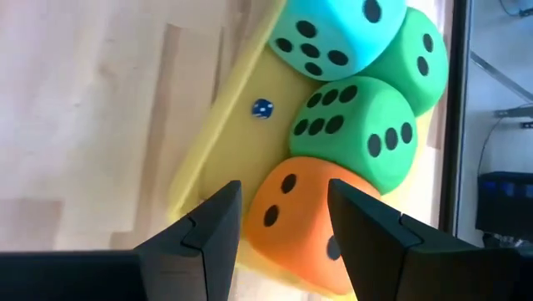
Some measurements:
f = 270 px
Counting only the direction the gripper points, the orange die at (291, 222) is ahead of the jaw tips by 0.058 meters.
